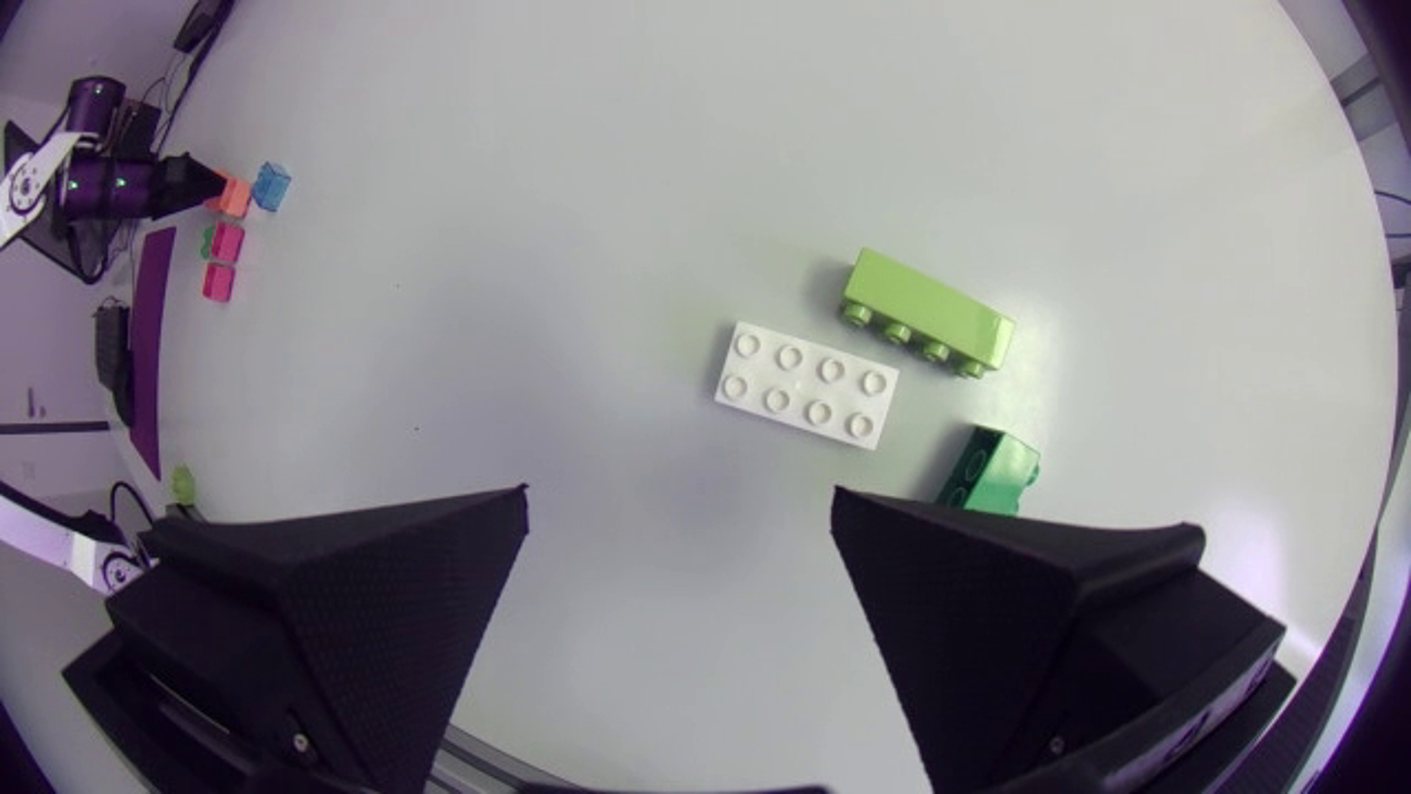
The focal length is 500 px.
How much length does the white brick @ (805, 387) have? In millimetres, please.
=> 63
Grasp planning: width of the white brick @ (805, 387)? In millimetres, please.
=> 30
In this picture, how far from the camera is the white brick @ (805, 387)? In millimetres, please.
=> 178
